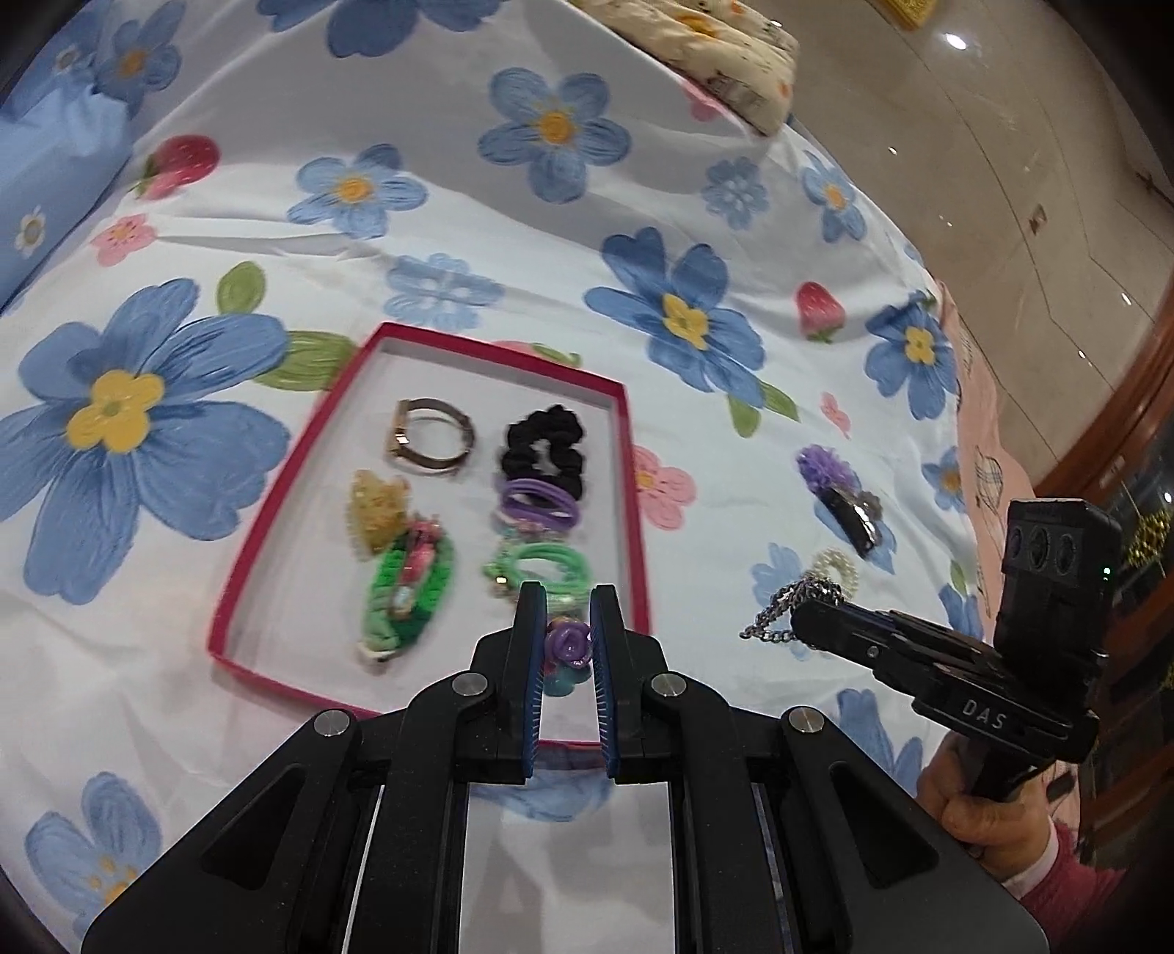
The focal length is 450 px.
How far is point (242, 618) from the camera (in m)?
0.175
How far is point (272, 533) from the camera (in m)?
0.206
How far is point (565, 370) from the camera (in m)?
0.369
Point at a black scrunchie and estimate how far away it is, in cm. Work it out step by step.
Position in the image: (556, 425)
Edges: (503, 451), (580, 452)
Span in pixels = sqrt((580 - 503)^2 + (452 - 451)^2) = 77 px
Actual span ≈ 5.2 cm
Distance from the camera = focal length * actual span / span in pixels = 450 * 5.2 / 77 = 30.4 cm
